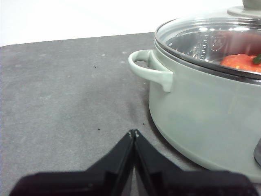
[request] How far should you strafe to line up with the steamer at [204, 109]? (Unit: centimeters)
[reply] 6.9 centimetres to the right
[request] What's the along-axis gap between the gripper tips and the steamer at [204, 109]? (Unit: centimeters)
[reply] around 5.0 centimetres
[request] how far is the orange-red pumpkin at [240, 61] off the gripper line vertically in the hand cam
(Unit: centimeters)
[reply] 3.0 centimetres up
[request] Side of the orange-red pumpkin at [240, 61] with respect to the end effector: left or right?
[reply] right
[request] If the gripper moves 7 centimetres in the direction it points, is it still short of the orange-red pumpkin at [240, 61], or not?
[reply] yes
